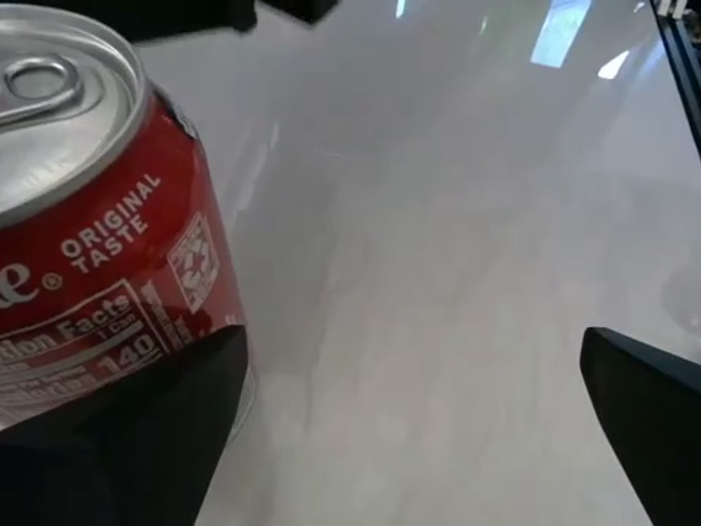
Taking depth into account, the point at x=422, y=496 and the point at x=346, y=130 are nineteen centimetres apart.
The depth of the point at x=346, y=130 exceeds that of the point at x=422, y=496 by eleven centimetres.
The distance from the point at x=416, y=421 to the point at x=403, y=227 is nine centimetres.
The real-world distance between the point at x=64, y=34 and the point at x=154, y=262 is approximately four centimetres.
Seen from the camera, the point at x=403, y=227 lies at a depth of twenty-two centimetres.
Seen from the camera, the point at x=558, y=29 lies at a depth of thirty-five centimetres.
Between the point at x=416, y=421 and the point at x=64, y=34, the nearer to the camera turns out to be the point at x=64, y=34.
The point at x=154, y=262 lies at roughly eight centimetres from the camera.
